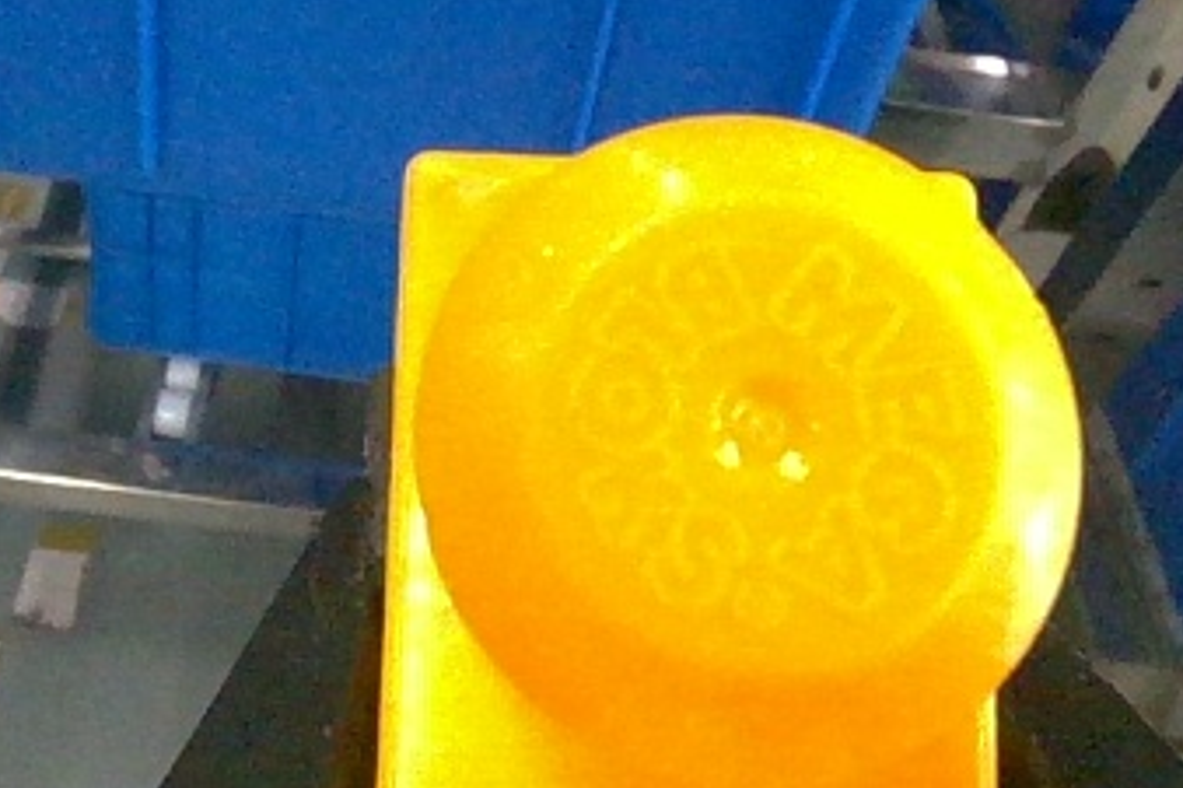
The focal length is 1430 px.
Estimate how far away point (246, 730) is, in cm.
6.7
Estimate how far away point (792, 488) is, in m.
0.07
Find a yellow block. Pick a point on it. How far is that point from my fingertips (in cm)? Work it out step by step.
Where the fingertips would meet: pixel (612, 534), depth: about 10.0 cm
Yellow block: pixel (733, 492), depth: about 6.5 cm
Ahead = object depth - fingertip depth = 6.5 - 10.0 = -3.5 cm
Right of the fingertips: about 0.2 cm
Down from the fingertips: about -1.0 cm
Distance = sqrt(ahead^2 + right^2 + down^2) = sqrt((-3.5)^2 + 0.2^2 + (-1.0)^2) = 3.6 cm
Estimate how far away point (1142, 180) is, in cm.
70.7
